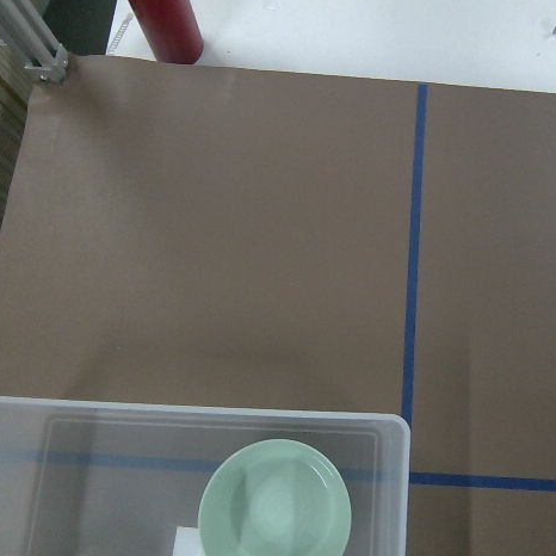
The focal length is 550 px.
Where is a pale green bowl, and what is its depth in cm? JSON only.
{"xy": [276, 499], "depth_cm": 47.5}
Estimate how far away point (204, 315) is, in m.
0.512
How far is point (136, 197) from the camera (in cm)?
53.8
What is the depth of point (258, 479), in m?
0.479
